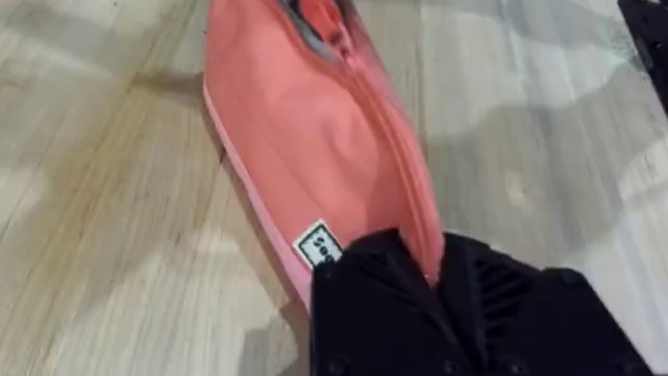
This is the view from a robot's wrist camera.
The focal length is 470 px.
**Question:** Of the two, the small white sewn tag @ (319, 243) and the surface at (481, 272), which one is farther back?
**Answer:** The small white sewn tag @ (319, 243).

